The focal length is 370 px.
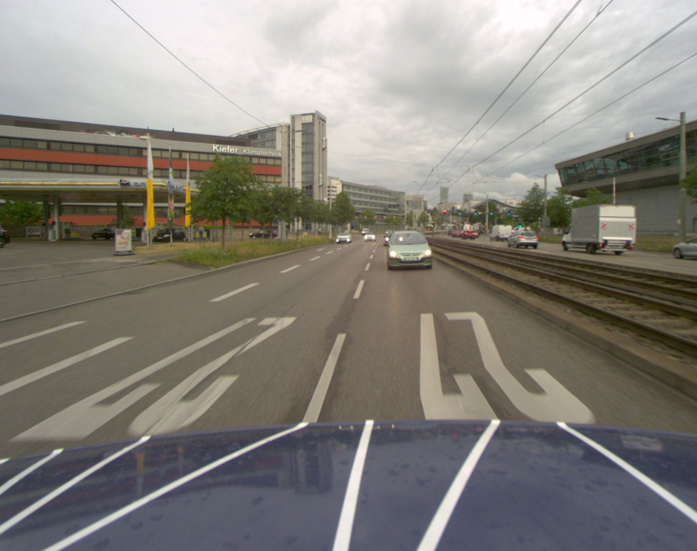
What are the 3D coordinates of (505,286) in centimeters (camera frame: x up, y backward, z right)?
(-29, -1044, 449)

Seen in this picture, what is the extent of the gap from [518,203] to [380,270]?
64.4 m

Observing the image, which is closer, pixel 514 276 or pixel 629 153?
pixel 514 276

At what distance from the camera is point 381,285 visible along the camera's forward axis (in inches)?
445

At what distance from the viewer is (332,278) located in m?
13.4

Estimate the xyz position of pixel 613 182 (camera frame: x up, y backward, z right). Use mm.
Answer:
(16360, -61824, 47028)

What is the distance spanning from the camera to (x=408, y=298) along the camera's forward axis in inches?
362

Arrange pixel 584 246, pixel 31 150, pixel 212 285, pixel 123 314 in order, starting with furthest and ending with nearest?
pixel 31 150 → pixel 584 246 → pixel 212 285 → pixel 123 314

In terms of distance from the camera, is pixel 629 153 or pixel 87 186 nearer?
pixel 87 186

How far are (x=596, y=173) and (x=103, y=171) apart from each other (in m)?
94.7

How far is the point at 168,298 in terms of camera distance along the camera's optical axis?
1052 centimetres

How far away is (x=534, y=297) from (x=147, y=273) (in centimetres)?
1401

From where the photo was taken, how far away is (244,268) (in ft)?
59.6

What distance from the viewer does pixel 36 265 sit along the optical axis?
1716 centimetres

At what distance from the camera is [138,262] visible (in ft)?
61.1

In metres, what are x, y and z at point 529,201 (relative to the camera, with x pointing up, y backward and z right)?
(13.77, -66.01, 33.66)

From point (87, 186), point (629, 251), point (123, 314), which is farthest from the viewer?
point (87, 186)

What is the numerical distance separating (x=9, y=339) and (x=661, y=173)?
231ft

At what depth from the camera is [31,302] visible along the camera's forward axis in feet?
32.0

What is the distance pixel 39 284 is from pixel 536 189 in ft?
239

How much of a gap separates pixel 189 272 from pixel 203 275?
1036 mm

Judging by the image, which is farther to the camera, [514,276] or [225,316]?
[514,276]

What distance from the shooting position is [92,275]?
14350 millimetres
